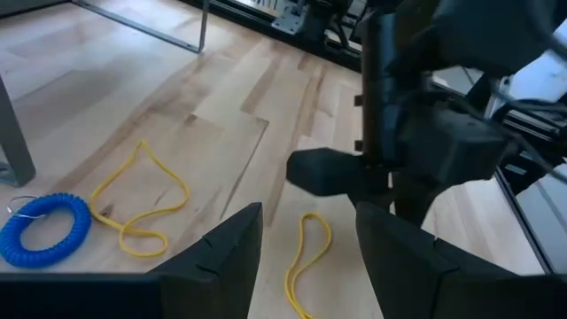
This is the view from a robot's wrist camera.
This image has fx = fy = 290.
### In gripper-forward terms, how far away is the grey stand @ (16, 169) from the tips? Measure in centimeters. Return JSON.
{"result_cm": 9.4}

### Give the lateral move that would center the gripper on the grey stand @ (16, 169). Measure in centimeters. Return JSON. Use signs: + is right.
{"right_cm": -20.6}

